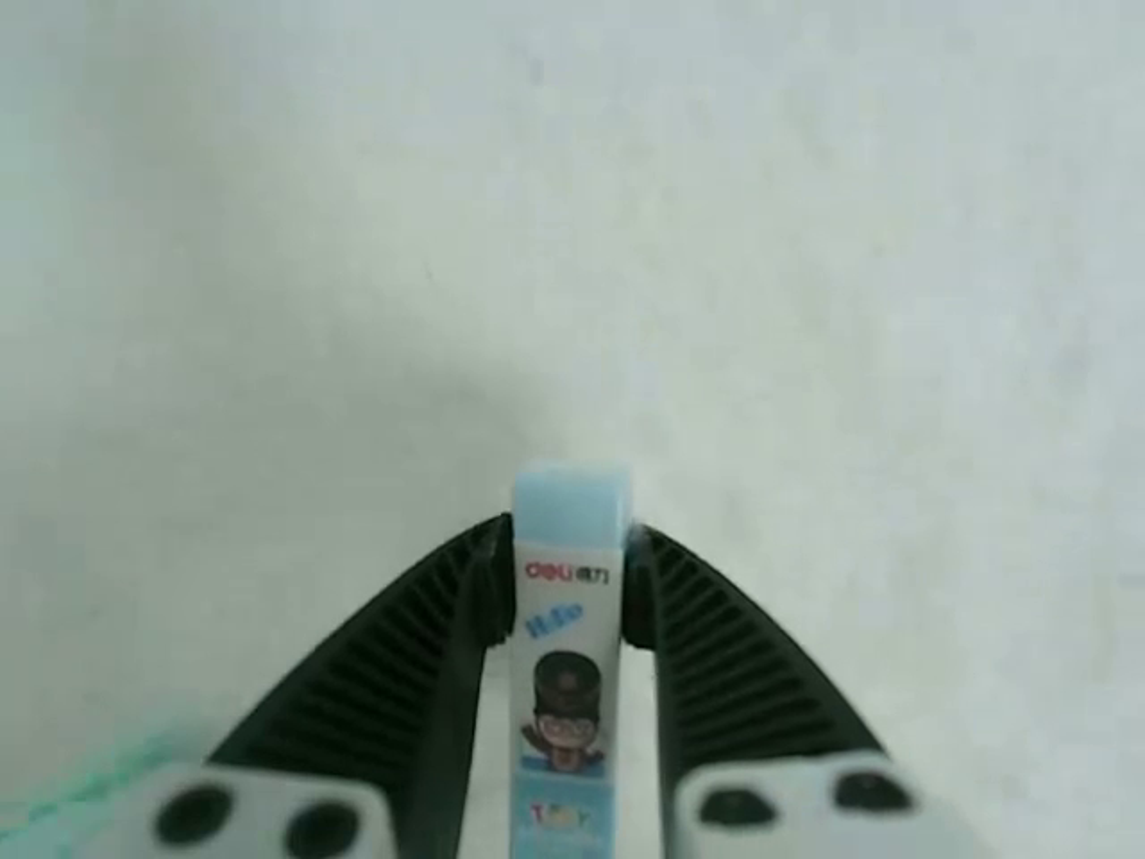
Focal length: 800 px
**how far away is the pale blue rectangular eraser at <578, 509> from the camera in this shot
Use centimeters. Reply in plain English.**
Along the camera's viewing axis, the pale blue rectangular eraser at <578, 509> is 12.9 centimeters out.

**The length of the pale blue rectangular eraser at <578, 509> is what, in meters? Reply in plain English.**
Measured end to end, the pale blue rectangular eraser at <578, 509> is approximately 0.019 meters.

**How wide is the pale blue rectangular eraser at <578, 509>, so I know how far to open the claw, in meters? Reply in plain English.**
To fit around the pale blue rectangular eraser at <578, 509>, the fingers should spread 0.013 meters.

